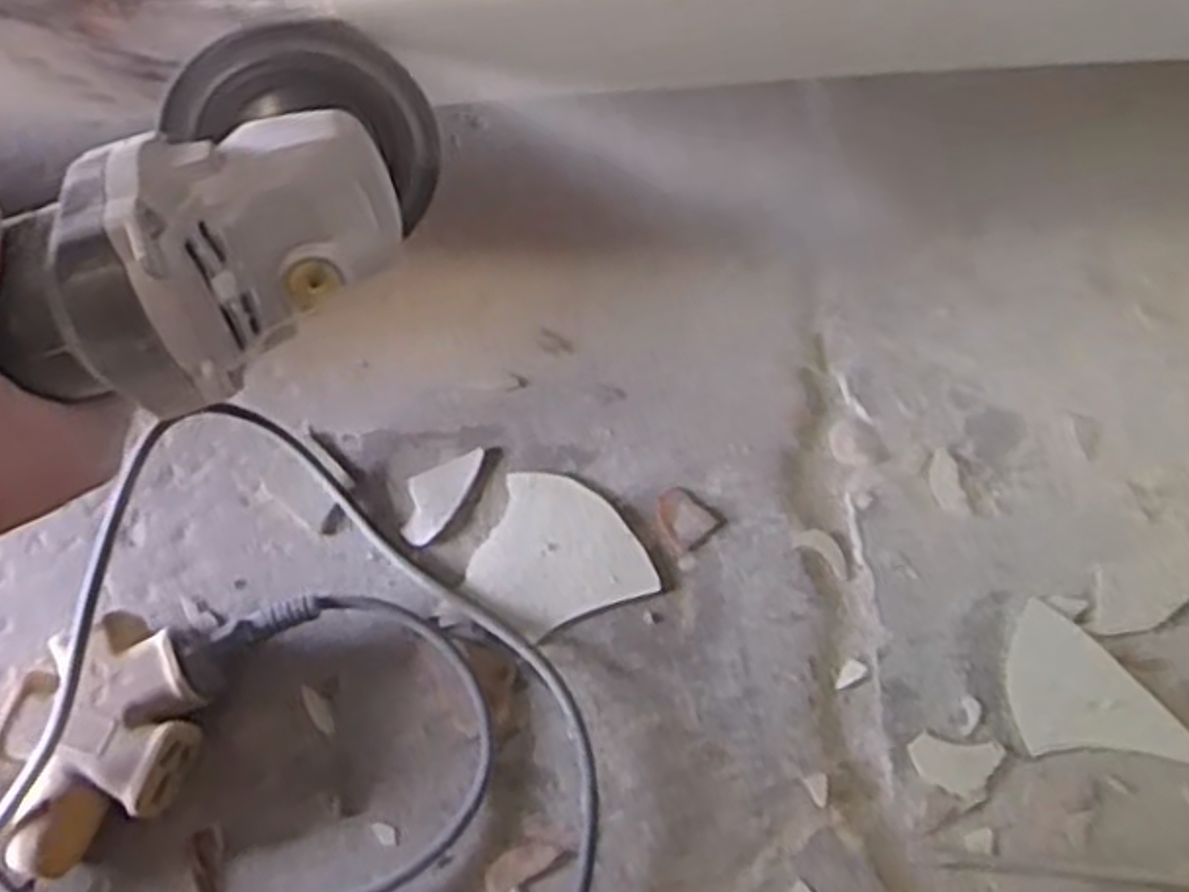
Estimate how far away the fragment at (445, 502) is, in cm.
58.9
